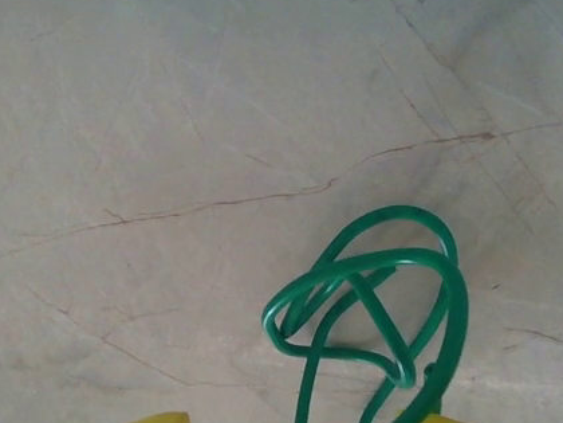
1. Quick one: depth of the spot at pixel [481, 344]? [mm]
Around 121 millimetres.
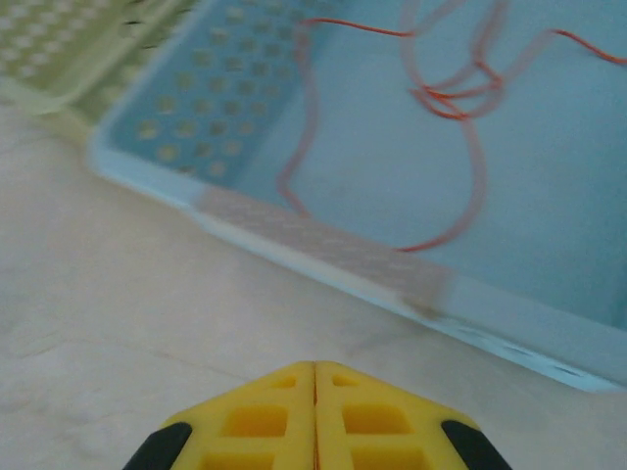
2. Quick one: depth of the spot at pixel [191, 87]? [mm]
Around 180 millimetres.
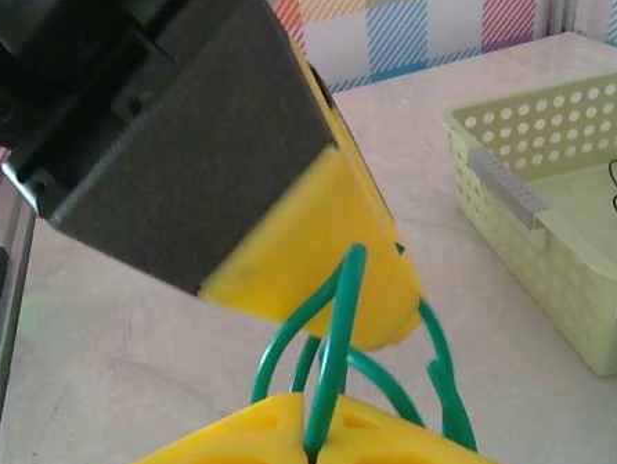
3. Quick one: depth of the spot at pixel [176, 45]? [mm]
Around 101 millimetres.
